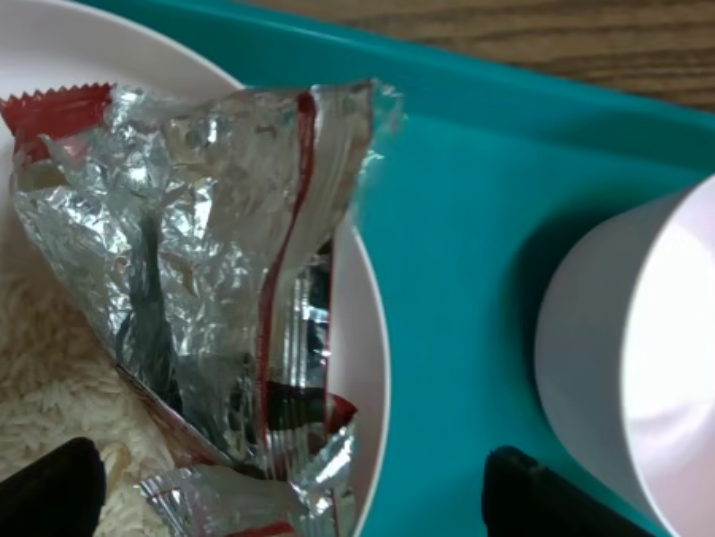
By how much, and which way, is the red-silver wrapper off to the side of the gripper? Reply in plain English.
To line the gripper up with the red-silver wrapper, it needs to move 2.2 cm to the left.
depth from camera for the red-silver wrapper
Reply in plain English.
Measured from the camera, the red-silver wrapper is 10.9 cm away.
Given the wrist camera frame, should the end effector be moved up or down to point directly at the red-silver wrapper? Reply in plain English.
In the camera picture, the vertical way to aim at the red-silver wrapper is up.
